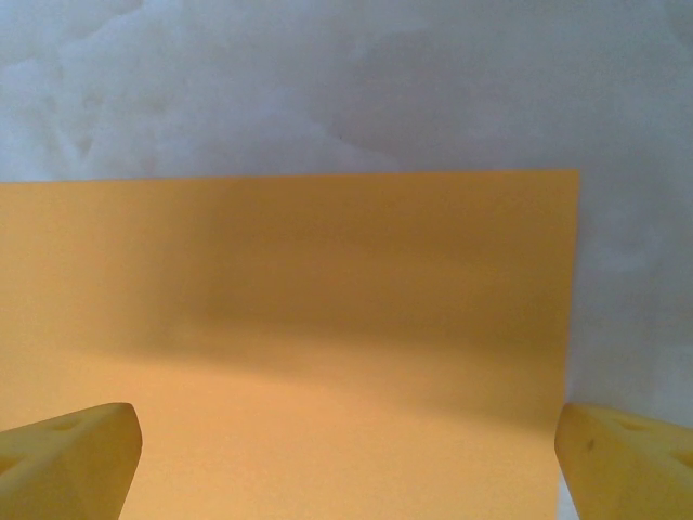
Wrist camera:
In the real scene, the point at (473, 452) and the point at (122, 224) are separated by 10.7 cm, point to point.
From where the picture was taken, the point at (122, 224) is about 11.3 cm away.
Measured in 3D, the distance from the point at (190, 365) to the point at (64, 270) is 4.5 cm.
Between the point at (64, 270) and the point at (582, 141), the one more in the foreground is the point at (582, 141).
